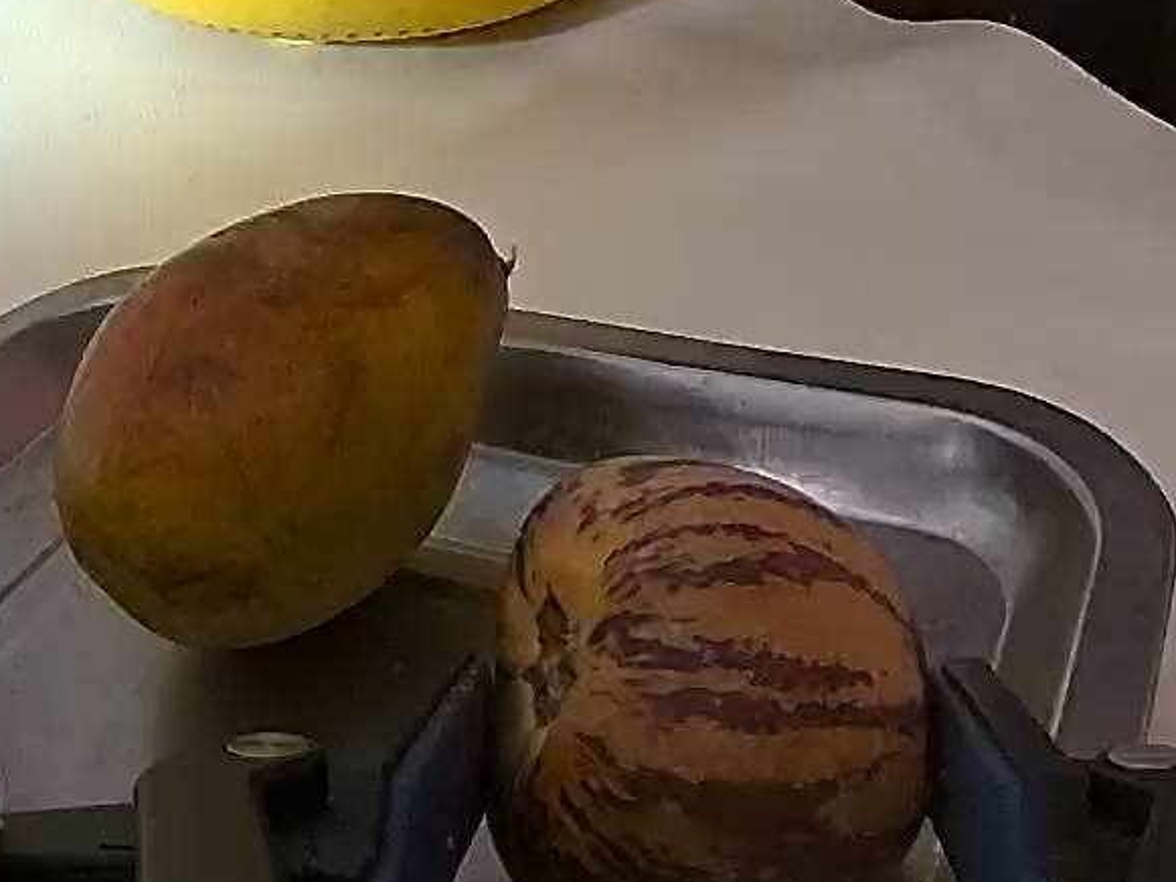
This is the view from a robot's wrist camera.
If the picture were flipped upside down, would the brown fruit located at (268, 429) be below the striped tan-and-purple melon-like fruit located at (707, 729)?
Yes
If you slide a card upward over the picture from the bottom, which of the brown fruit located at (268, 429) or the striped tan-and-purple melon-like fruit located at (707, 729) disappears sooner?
The striped tan-and-purple melon-like fruit
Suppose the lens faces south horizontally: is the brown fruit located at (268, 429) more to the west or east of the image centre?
East
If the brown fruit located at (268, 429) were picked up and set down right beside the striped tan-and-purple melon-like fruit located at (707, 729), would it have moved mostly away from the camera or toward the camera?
Toward the camera
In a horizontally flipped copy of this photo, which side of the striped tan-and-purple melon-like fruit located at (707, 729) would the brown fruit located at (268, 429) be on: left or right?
Right
